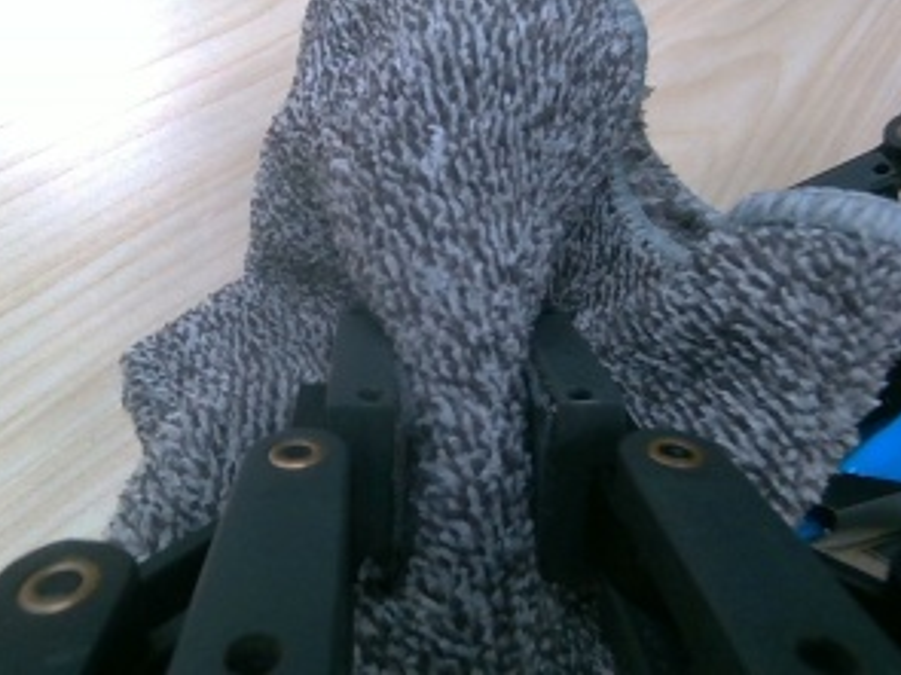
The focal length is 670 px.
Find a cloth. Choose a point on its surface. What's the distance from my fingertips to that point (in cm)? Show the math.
Where the fingertips would meet: pixel (438, 353), depth ≈ 11.4 cm
Cloth: pixel (484, 172), depth ≈ 8.9 cm
Forward = object depth − fingertip depth = 8.9 − 11.4 = -2.5 cm
Right of the fingertips ≈ 0.4 cm
Down from the fingertips ≈ -2.6 cm
Total distance = √(forward² + right² + down²) = √((-2.5)² + 0.4² + (-2.6)²) = 3.6 cm
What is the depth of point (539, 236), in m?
0.090
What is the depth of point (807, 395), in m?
0.090
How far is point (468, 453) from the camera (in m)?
0.079
